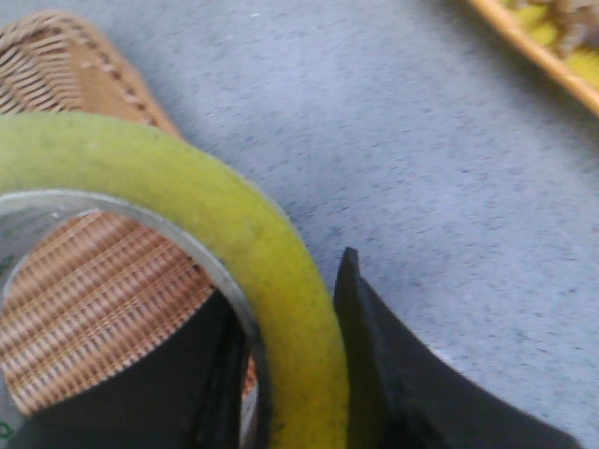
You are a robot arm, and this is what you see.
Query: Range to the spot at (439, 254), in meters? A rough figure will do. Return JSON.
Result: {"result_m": 0.30}
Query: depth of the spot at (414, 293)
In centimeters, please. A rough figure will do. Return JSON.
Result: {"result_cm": 29}
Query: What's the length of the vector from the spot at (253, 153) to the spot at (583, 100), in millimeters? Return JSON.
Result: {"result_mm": 204}
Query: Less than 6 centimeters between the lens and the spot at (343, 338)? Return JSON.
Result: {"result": false}
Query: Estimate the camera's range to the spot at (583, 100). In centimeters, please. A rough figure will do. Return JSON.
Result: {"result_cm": 26}
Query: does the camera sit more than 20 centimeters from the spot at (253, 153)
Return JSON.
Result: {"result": true}
